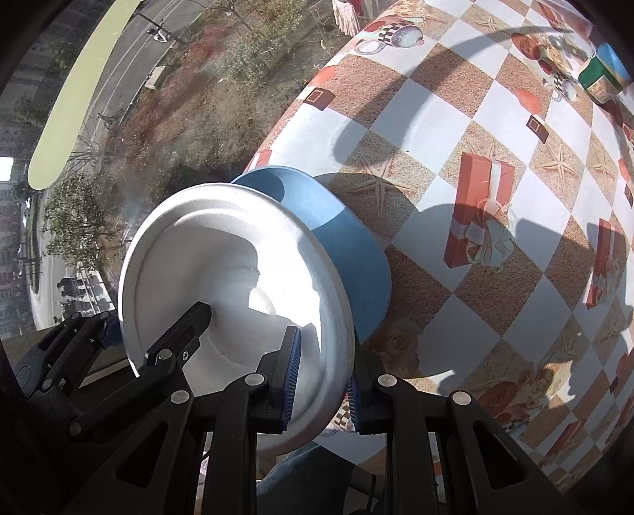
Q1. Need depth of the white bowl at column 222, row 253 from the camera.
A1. Approximately 13.3 cm

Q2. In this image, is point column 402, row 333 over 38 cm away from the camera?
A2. No

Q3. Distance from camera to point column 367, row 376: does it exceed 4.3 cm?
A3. Yes

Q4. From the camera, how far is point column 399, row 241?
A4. Approximately 15.1 cm

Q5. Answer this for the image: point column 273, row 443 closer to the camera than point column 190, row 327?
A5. Yes

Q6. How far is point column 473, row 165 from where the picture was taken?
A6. Approximately 13.2 cm

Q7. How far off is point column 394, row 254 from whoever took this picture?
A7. Approximately 15.2 cm

